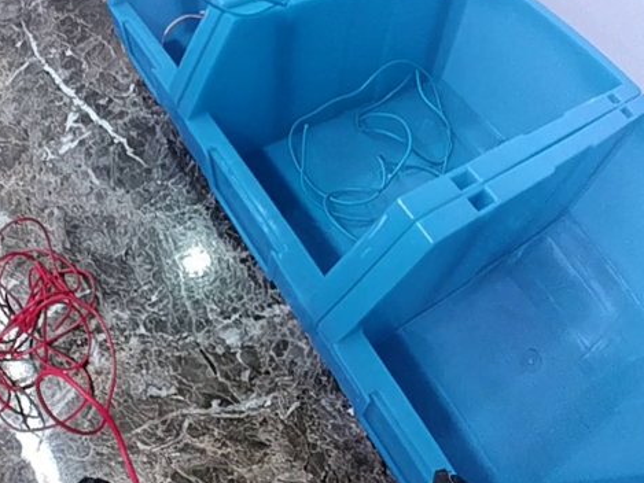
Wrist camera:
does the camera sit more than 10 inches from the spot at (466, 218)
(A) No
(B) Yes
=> A
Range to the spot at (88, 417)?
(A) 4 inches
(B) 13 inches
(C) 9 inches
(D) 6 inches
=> C
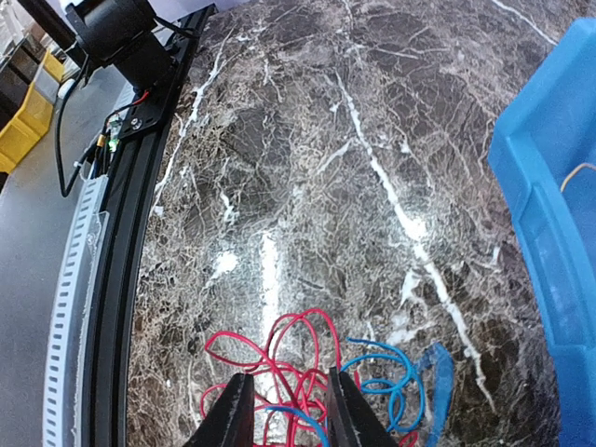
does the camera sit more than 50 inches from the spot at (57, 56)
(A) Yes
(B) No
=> B
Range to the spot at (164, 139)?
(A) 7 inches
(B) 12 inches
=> B
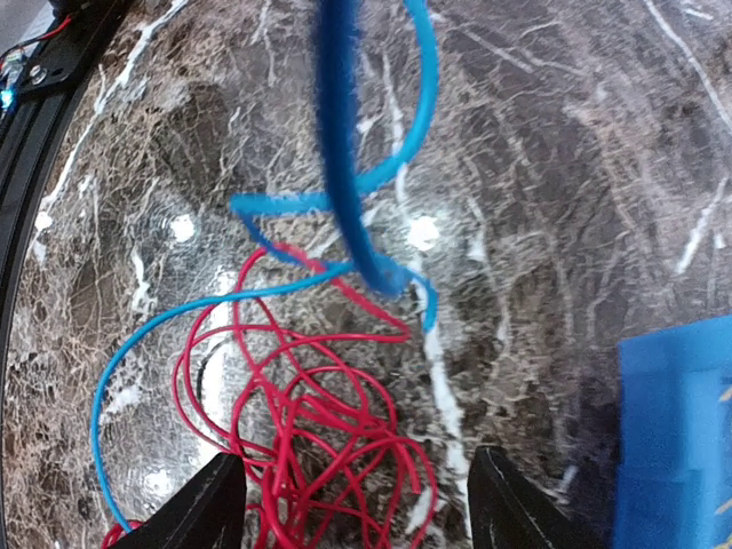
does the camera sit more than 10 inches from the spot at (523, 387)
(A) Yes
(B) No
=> B
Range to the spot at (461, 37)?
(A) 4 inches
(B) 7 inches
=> B
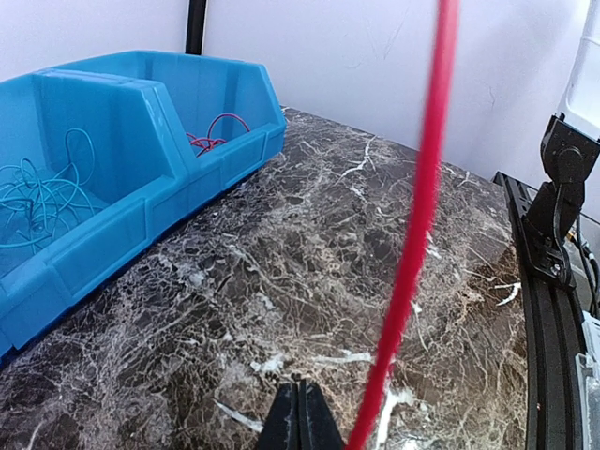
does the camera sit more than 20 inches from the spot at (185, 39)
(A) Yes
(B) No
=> A
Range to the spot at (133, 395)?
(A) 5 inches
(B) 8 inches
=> A
